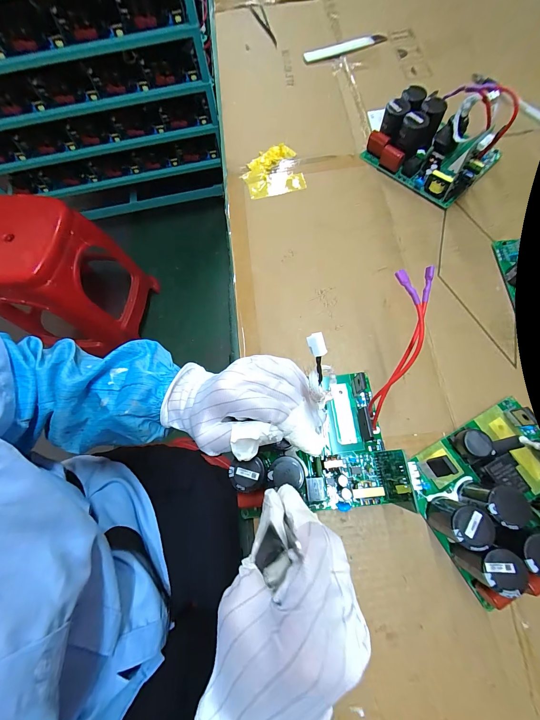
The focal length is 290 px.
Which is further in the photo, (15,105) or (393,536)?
(15,105)

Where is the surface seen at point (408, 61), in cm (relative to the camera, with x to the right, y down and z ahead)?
(22.8, -49.0, 47.5)

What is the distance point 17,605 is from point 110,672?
19.0cm

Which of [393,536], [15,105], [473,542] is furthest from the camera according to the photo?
[15,105]

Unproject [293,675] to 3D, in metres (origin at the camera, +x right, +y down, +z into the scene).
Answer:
(0.010, 0.138, 0.127)

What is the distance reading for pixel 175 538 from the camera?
36.5 cm

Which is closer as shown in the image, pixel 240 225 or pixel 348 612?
pixel 348 612

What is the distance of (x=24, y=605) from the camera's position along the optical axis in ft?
0.544

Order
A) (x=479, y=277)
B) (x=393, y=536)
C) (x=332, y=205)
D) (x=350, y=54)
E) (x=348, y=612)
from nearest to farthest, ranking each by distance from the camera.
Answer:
(x=348, y=612), (x=393, y=536), (x=479, y=277), (x=332, y=205), (x=350, y=54)

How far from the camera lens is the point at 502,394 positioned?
0.285 metres

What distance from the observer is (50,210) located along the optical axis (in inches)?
30.87

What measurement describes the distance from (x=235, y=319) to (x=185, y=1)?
1.053 m

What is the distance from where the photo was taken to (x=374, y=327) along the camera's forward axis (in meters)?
0.316

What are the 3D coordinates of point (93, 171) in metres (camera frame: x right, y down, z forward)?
(-0.660, -0.707, 1.082)

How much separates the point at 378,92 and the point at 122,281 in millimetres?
1098

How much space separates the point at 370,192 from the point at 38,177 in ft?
4.215

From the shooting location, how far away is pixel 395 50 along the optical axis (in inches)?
18.95

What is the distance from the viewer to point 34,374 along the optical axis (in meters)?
0.284

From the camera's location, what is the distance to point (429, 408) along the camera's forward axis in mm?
288

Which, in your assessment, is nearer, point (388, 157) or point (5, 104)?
point (388, 157)

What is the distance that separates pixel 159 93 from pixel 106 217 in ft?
1.698

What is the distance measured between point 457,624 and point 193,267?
3.954 feet

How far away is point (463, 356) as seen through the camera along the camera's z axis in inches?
11.99
